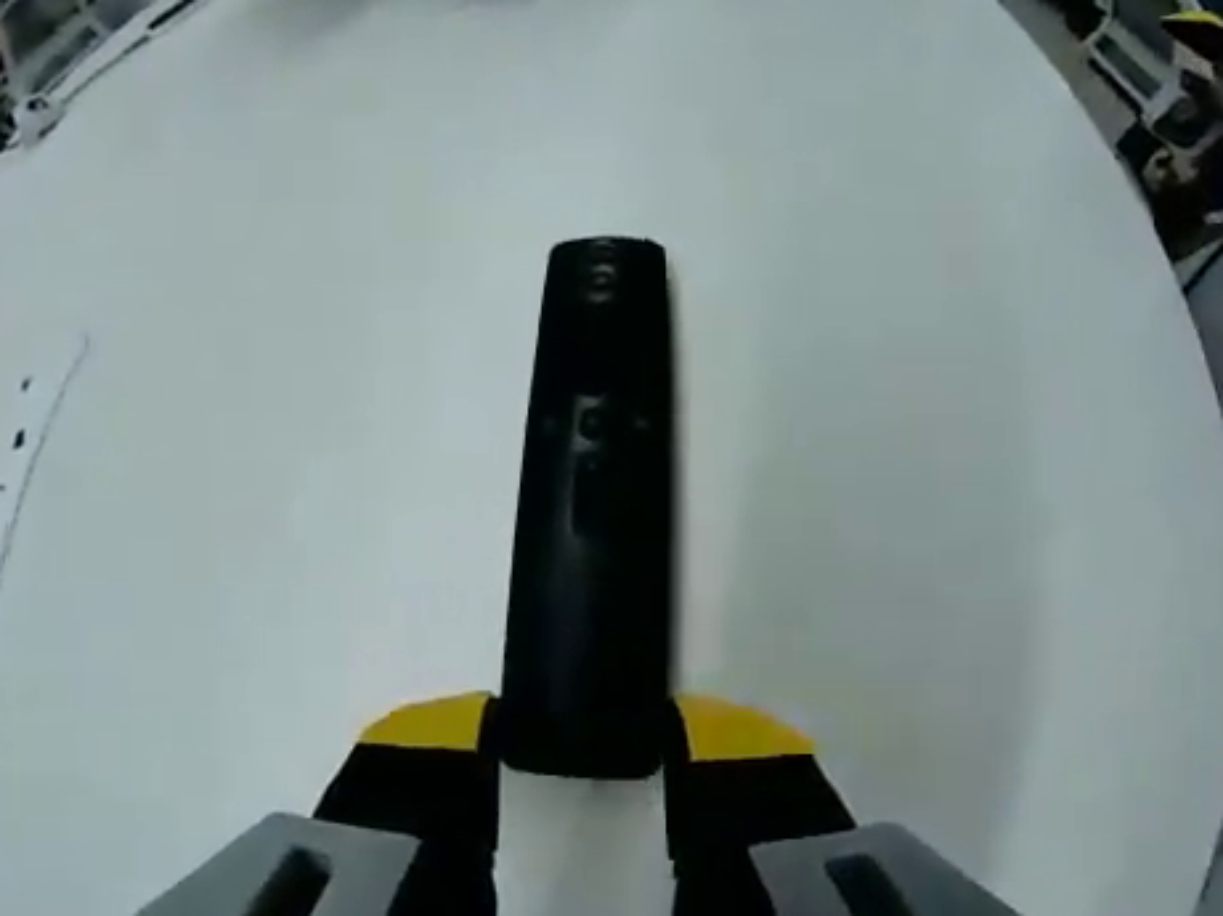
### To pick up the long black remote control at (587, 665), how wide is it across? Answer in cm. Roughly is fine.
4 centimeters.

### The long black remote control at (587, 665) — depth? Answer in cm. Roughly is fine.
11 centimeters.

